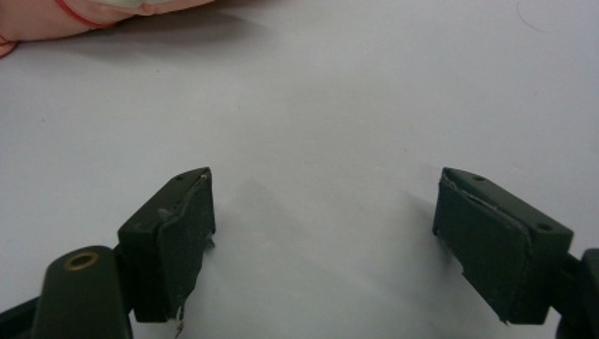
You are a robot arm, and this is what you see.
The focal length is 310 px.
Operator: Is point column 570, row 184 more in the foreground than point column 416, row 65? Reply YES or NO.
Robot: YES.
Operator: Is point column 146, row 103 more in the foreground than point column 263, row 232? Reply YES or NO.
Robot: NO.
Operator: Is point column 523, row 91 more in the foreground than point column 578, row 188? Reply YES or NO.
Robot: NO.
